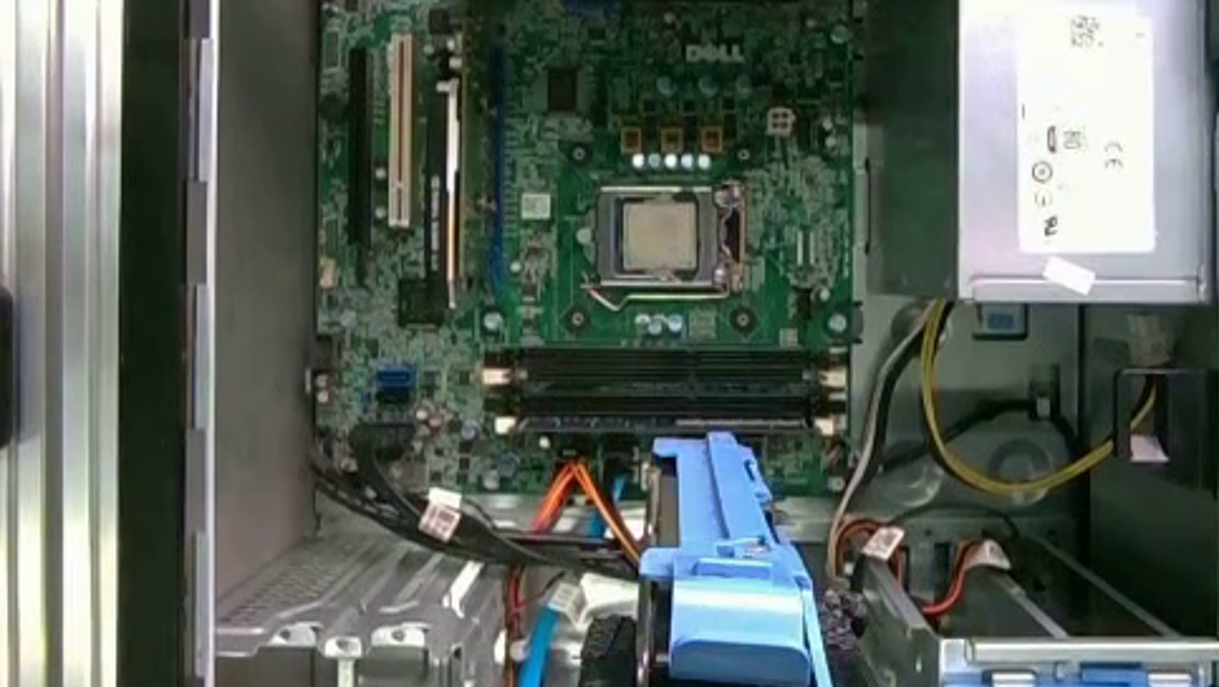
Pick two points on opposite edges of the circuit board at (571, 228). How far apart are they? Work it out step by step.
Physical size: about 24.1 cm
Edge pixels: (319, 224), (851, 233)
Size in pixels = sqrt((851 - 319)^2 + (233 - 224)^2) = 532 px
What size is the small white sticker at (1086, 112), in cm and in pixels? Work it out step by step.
Physical size: about 7.6 cm
Edge pixels: (1086, 8), (1086, 251)
Size in pixels = 251 - 8 = 243 px
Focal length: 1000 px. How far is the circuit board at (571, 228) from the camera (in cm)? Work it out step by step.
Depth = focal length * physical size / size in pixels = 1000 * 24.1 / 532 = 45.3 cm
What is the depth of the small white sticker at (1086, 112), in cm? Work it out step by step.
Depth = focal length * physical size / size in pixels = 1000 * 7.6 / 243 = 31.3 cm
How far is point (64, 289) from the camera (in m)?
0.471
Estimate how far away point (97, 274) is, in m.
0.471
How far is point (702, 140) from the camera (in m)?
0.448
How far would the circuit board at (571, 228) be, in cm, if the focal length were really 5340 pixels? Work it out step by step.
Depth = focal length * physical size / size in pixels = 5340 * 24.1 / 532 = 241.9 cm
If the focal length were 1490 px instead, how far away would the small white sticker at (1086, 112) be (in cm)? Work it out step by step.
Depth = focal length * physical size / size in pixels = 1490 * 7.6 / 243 = 46.6 cm
